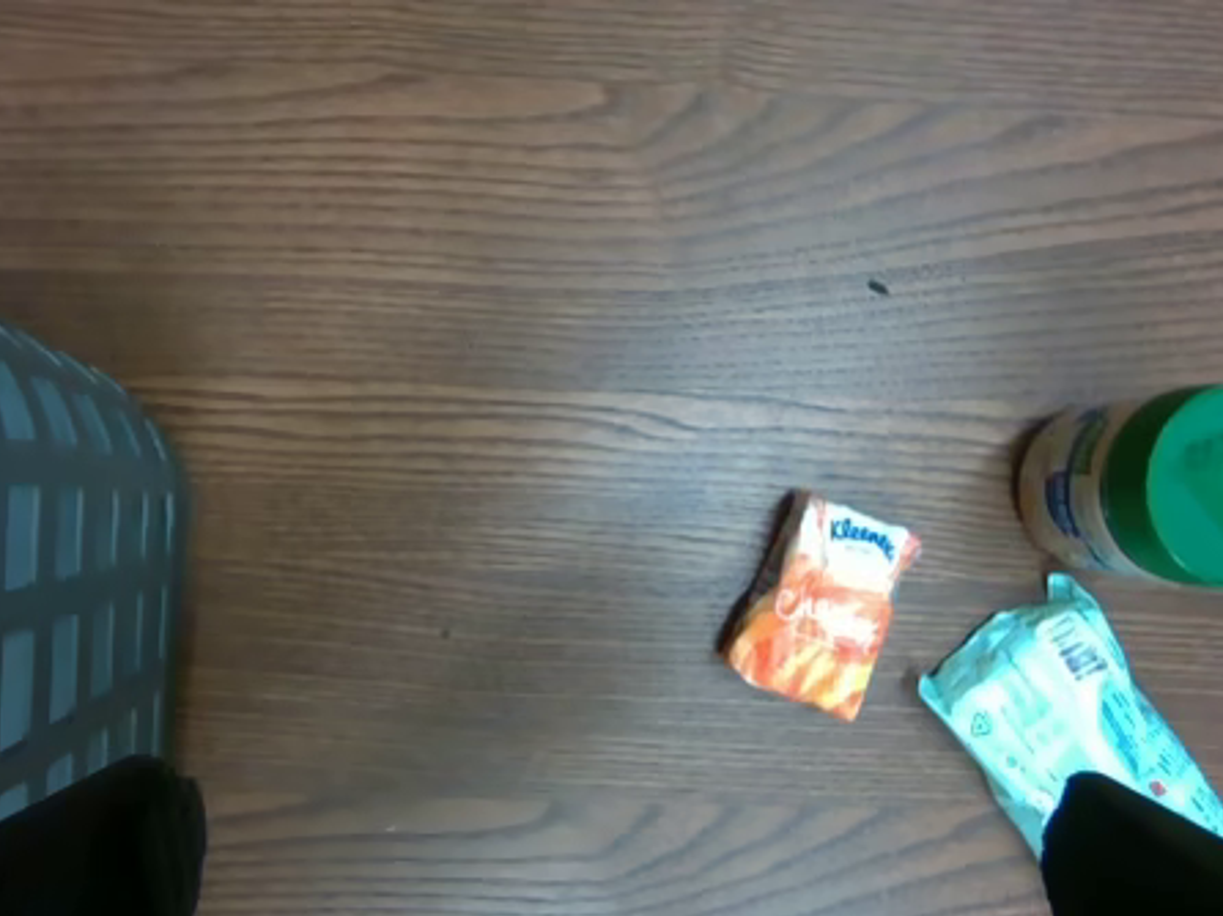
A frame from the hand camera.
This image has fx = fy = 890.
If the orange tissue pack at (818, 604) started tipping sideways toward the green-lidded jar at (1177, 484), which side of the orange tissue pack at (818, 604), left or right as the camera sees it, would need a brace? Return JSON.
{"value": "right"}
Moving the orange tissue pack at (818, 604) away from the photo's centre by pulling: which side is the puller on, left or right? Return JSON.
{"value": "right"}
